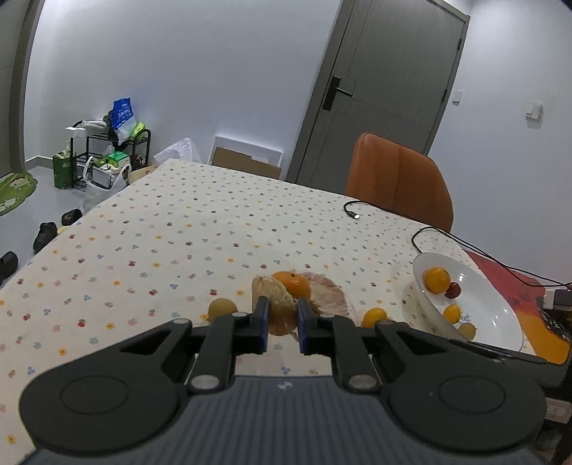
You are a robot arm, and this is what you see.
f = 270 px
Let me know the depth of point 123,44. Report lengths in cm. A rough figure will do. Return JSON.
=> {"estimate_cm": 129}
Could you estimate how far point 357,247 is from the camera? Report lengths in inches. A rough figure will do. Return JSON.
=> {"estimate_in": 16}
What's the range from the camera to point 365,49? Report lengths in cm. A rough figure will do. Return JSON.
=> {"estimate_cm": 137}
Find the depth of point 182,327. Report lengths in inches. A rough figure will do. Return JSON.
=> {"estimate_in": 3}
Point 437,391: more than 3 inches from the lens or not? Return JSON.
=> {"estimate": false}
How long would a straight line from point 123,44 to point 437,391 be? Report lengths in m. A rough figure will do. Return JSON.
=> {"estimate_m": 2.19}
